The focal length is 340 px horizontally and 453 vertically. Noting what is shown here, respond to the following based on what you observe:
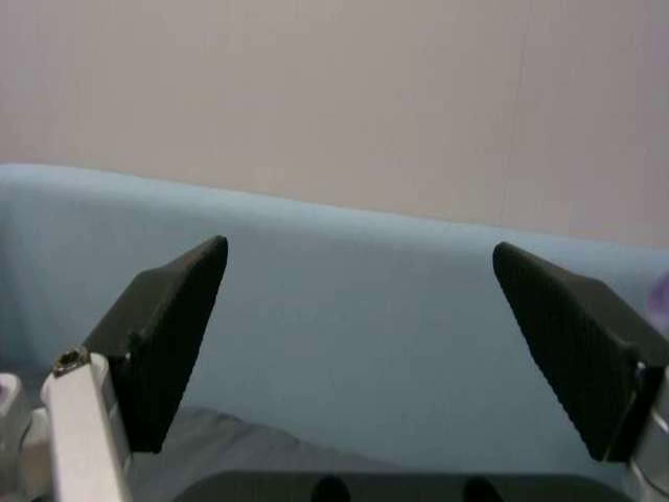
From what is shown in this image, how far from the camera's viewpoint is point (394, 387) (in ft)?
2.29

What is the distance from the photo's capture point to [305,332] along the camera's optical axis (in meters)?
0.72

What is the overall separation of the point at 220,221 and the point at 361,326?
1.130 feet

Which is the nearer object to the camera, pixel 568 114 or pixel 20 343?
pixel 568 114

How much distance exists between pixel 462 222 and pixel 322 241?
11.31 inches

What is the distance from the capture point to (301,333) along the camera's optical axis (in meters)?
0.72

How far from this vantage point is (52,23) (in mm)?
798

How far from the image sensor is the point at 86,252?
2.645ft

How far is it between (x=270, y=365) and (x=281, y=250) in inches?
7.63

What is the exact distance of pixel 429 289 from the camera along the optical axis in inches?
25.97

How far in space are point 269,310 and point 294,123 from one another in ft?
1.00

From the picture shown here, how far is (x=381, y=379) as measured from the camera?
701mm

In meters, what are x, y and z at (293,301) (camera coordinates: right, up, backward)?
(-0.078, -0.077, -0.719)

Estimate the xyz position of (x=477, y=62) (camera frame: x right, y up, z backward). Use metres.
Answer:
(0.285, 0.277, -0.647)

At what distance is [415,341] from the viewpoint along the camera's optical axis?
67.6 cm

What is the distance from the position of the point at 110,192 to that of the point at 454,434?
847mm

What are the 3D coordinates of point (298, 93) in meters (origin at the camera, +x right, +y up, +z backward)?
(-0.067, 0.253, -0.712)

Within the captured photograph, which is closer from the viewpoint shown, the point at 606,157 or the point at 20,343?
the point at 606,157

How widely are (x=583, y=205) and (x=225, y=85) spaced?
2.483 ft

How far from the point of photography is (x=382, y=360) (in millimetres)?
695
